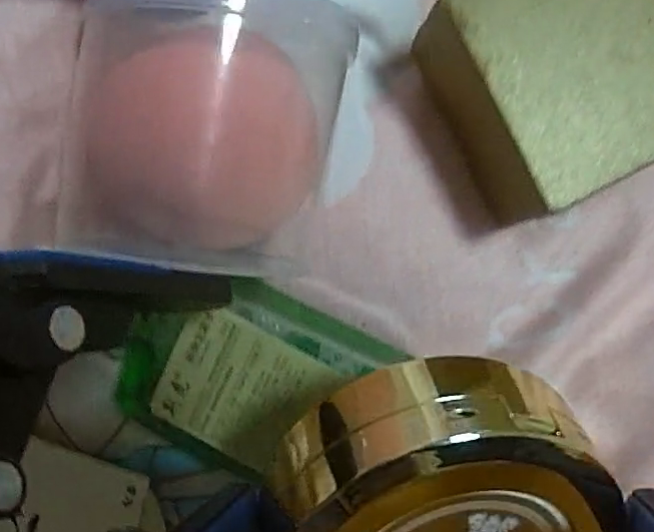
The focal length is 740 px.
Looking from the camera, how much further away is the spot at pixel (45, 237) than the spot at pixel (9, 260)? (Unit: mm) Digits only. 87
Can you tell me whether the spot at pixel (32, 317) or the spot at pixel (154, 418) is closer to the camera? spot at pixel (32, 317)
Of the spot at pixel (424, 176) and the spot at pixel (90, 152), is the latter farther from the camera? No
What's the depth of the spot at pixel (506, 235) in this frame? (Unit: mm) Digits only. 210
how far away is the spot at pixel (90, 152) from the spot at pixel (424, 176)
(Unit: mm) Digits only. 98
